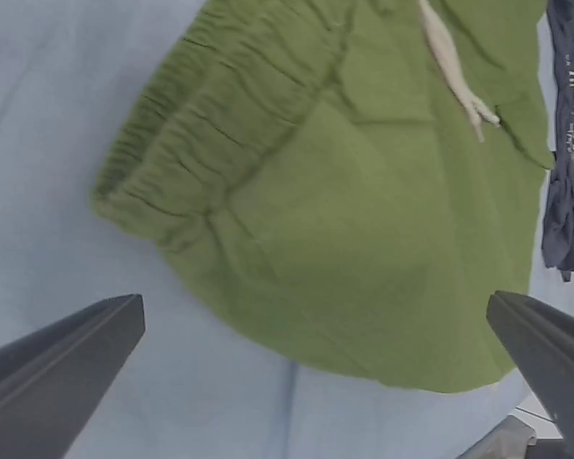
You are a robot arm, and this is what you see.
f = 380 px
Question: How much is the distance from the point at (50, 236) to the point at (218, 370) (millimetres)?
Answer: They're about 80 mm apart.

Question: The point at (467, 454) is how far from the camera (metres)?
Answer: 0.399 m, roughly.

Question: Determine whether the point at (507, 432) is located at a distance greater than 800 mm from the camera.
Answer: No

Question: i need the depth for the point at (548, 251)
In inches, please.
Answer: The depth is 19.7 in.

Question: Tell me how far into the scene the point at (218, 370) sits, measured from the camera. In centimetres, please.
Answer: About 14.9 cm.

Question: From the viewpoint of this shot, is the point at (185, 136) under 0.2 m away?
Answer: Yes

